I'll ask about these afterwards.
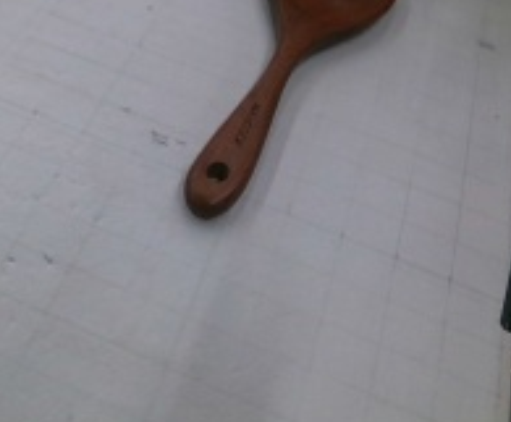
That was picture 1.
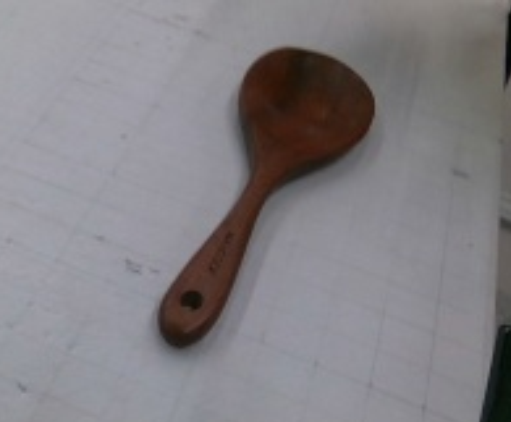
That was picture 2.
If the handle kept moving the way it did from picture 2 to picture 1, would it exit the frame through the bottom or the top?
the top
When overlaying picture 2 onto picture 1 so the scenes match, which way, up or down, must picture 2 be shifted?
up
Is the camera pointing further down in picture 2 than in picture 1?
no
